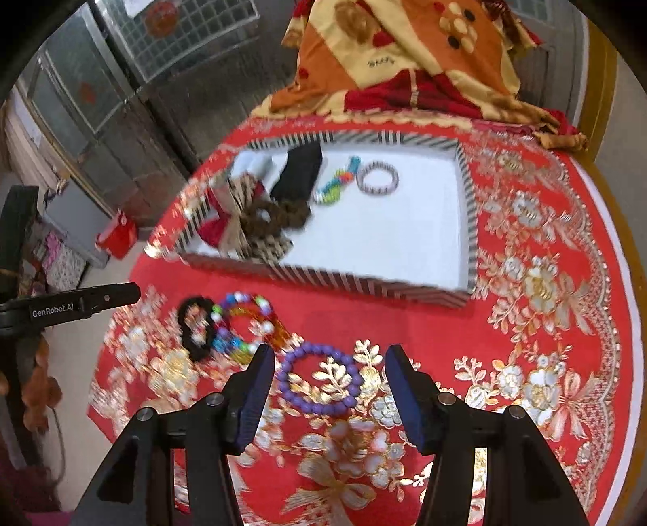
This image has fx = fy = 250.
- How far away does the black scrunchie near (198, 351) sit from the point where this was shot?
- Roughly 23.1 cm.
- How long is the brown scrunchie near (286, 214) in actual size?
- It's about 7.5 cm long.
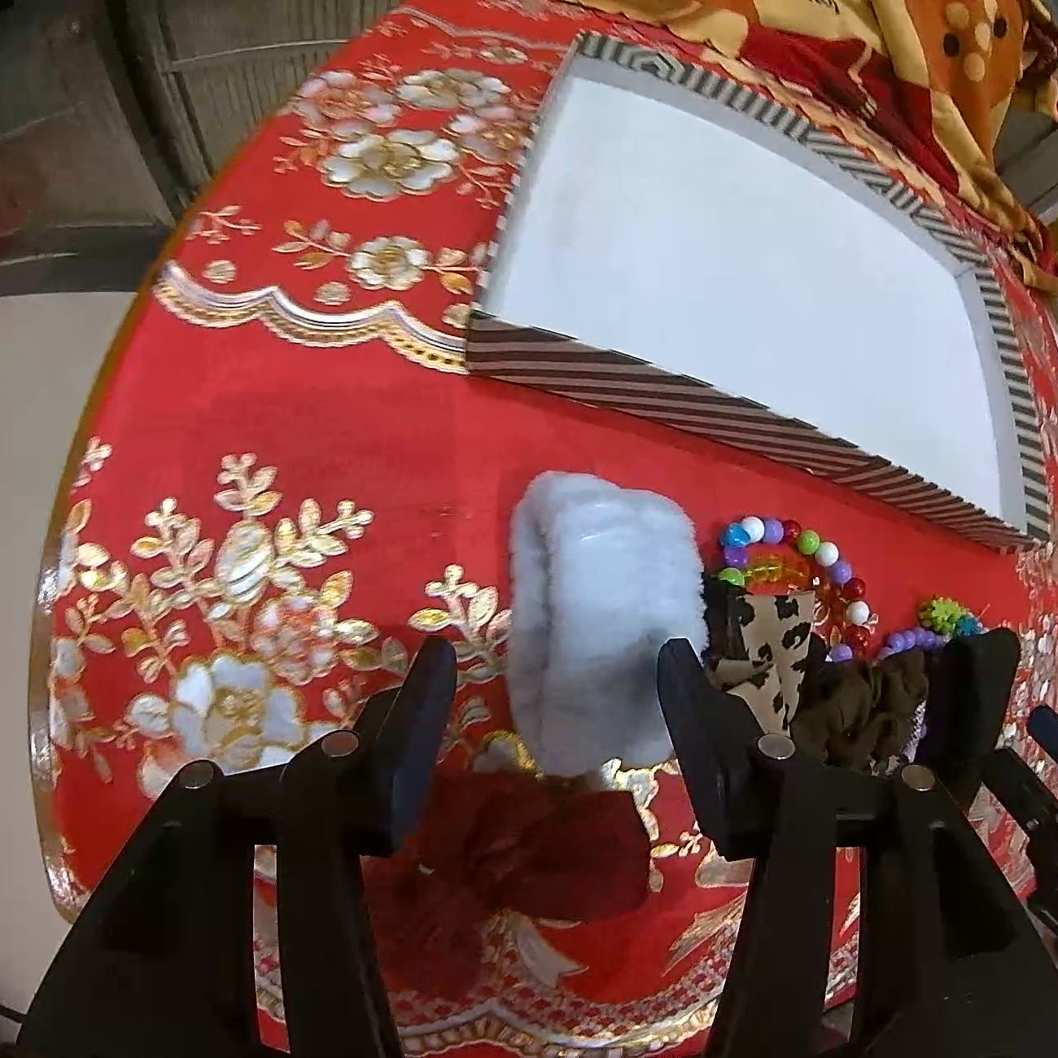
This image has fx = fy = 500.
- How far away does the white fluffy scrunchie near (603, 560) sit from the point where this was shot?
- Roughly 12.1 cm.
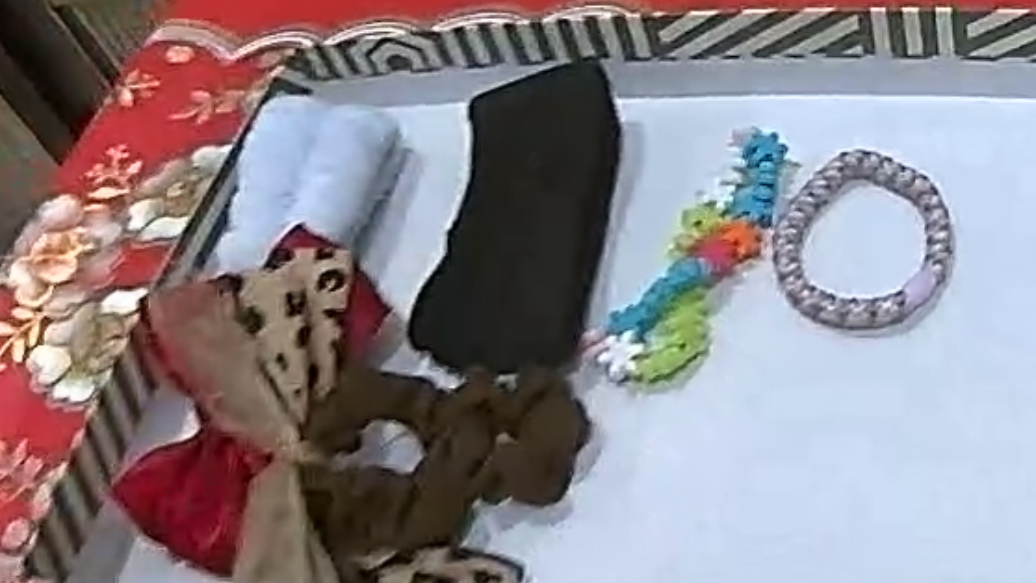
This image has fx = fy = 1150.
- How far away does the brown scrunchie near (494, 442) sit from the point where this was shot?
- Roughly 30.6 cm.
